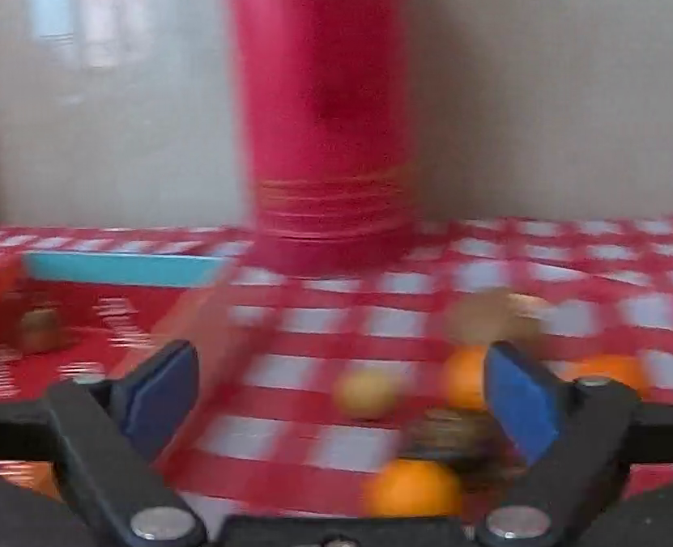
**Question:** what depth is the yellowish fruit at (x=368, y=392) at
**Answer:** roughly 28.4 centimetres

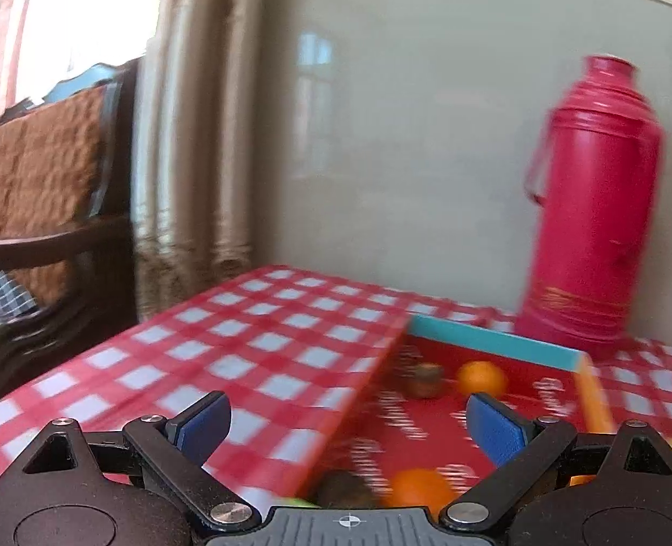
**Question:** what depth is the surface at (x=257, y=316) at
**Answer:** roughly 45.7 centimetres

